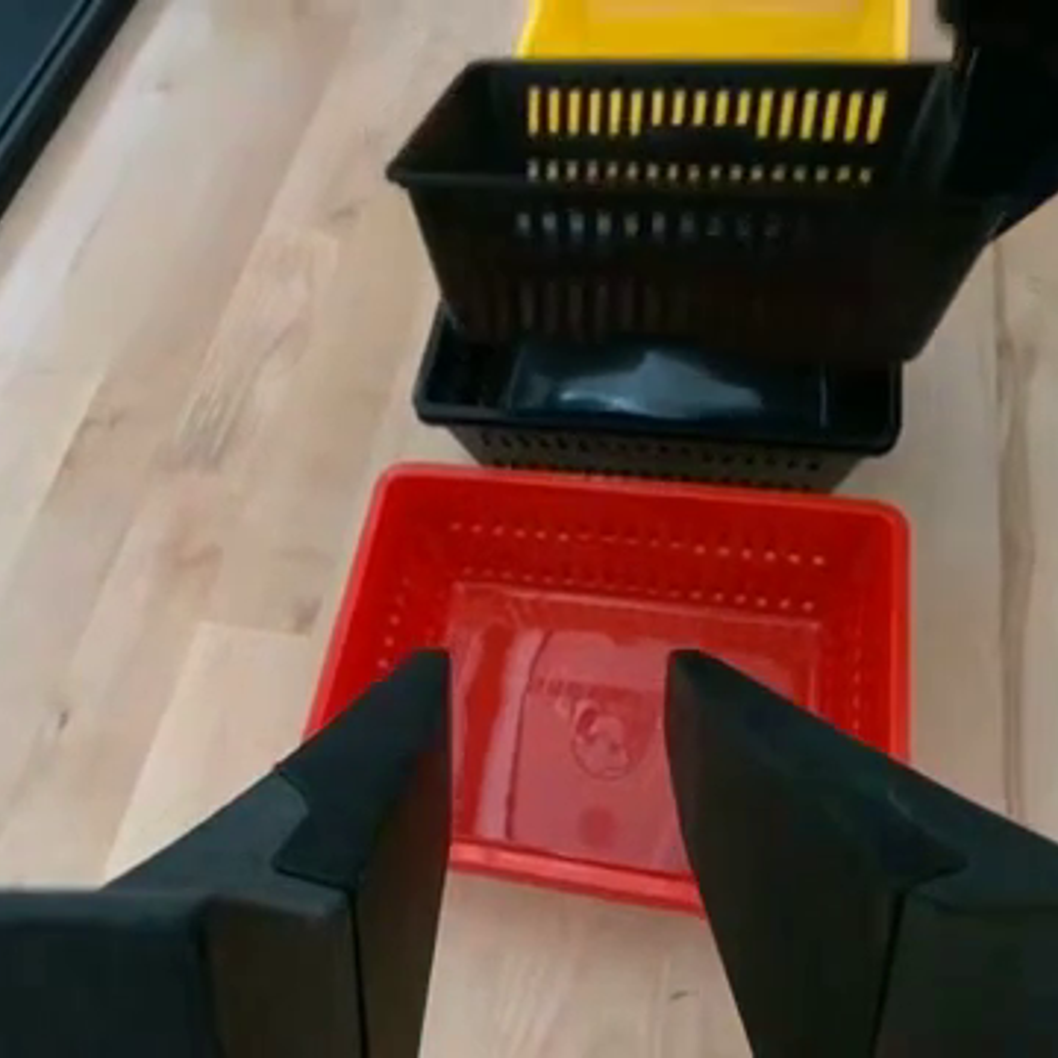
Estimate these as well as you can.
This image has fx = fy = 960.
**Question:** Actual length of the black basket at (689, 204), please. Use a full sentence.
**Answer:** The true length of the black basket at (689, 204), not its pixel size, is 15.6 cm.

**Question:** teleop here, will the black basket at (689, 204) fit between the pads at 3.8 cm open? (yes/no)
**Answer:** No

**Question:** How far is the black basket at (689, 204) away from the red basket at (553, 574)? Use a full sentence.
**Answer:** The black basket at (689, 204) and the red basket at (553, 574) are 12.2 cm apart.

